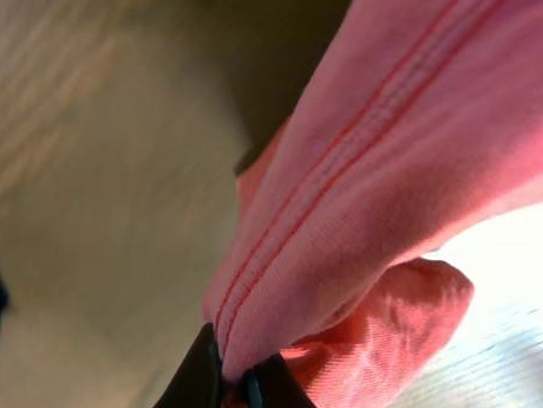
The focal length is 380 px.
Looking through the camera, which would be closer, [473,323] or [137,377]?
[473,323]

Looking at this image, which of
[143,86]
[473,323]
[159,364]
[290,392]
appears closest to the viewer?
[290,392]

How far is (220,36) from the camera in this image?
21.4cm

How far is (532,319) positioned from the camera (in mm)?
246

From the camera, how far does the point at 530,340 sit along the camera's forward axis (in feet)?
0.82

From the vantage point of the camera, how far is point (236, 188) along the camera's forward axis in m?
0.25

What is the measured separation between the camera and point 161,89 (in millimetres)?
230

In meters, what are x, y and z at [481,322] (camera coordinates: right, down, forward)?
(0.131, 0.074, 0.252)

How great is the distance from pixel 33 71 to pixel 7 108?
0.04m

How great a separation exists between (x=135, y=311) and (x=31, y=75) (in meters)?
0.19

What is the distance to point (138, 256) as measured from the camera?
0.911 feet

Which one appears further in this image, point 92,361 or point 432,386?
point 92,361

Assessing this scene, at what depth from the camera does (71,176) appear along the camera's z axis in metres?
0.26

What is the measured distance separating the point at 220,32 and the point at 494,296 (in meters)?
0.23

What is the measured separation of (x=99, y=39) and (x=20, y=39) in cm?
5.8

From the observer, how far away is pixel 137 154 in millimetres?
248

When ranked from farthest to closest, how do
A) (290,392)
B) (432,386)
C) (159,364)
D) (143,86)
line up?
(159,364), (432,386), (143,86), (290,392)

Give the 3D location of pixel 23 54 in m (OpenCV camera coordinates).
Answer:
(-0.163, -0.098, 0.236)

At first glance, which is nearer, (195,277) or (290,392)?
(290,392)

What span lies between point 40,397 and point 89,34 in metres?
0.35

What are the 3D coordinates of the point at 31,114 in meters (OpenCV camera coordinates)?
(-0.167, -0.062, 0.250)

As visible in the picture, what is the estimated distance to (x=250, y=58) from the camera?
21.6 cm

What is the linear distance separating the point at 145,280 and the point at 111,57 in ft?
0.52
